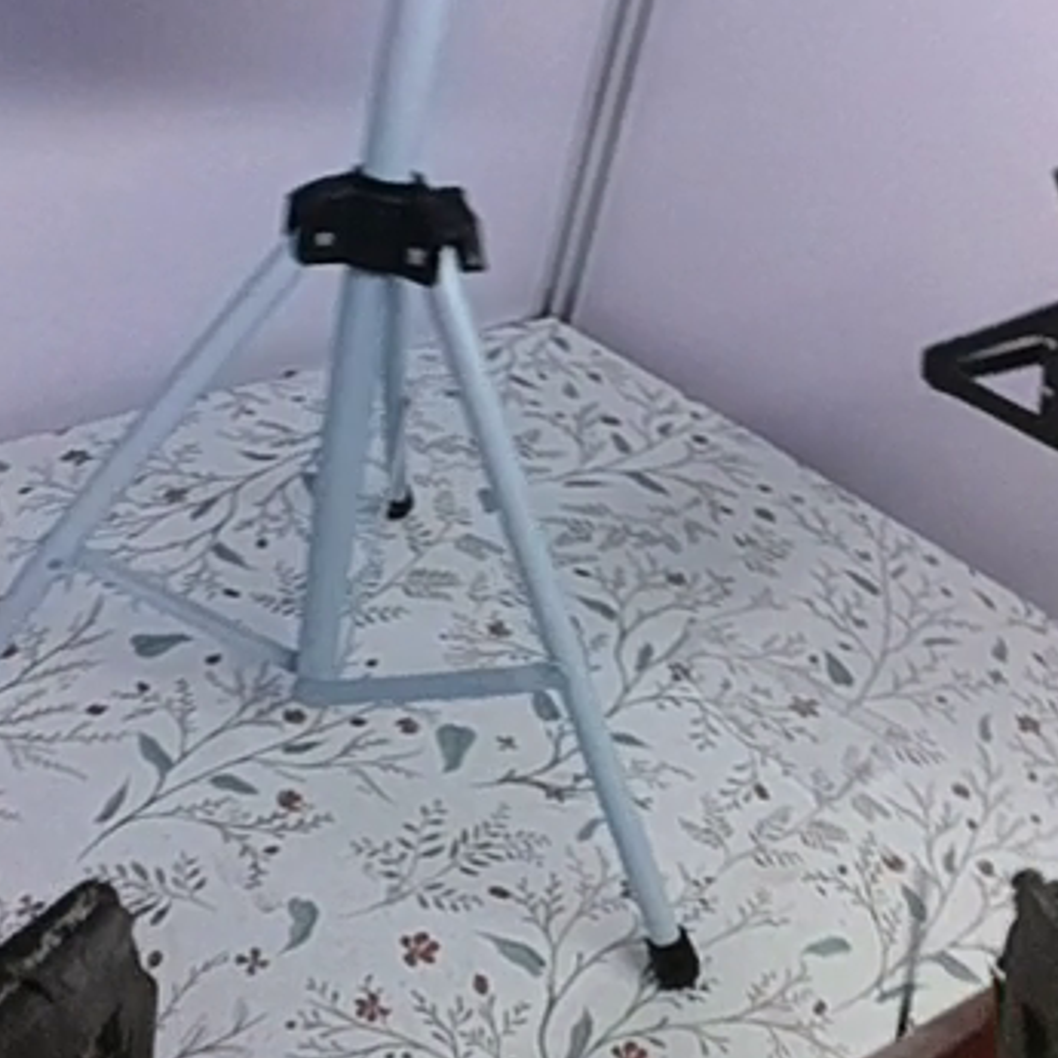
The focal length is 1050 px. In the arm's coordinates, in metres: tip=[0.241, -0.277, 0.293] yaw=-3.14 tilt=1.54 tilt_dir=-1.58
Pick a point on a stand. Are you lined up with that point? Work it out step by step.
Stand: pixel (375, 222)
Spot straight below the gripper: below the picture
Gap right in the picture ≈ -0.061 m
Gap up in the picture ≈ 0.271 m
Picture right, in the arm's axes = (cos(yaw), sin(yaw)) = (cos(-3.14), sin(-3.14)) = (-1.000, -0.002)
Picture up, in the arm's axes = (-sin(yaw), cos(yaw)) = (0.002, -1.000)
Move = gap right · picture right + gap up · picture up = -0.061 · (-1.000, -0.002) + 0.271 · (0.002, -1.000) = (0.062, -0.271) m
Target = tip + move = (0.241, -0.277) + (0.062, -0.271) = (0.303, -0.548) m
Length of the move = √(0.062² + (-0.271)²) = 0.278 m
Lined up (within 0.02 m)? 0.278 ≥ 0.02, so no
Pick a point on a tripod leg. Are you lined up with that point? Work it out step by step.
Tripod leg: pixel (676, 964)
Spot straight below the gripper: below the picture
Gap right in the picture ≈ 0.112 m
Gap up in the picture ≈ 0.185 m
Picture right, in the arm's axes = (cos(yaw), sin(yaw)) = (cos(-3.14), sin(-3.14)) = (-1.000, -0.002)
Picture up, in the arm's axes = (-sin(yaw), cos(yaw)) = (0.002, -1.000)
Move = gap right · picture right + gap up · picture up = 0.112 · (-1.000, -0.002) + 0.185 · (0.002, -1.000) = (-0.112, -0.185) m
Target = tip + move = (0.241, -0.277) + (-0.112, -0.185) = (0.129, -0.462) m
Length of the move = √((-0.112)² + (-0.185)²) = 0.216 m
Lined up (within 0.02 m)? 0.216 ≥ 0.02, so no
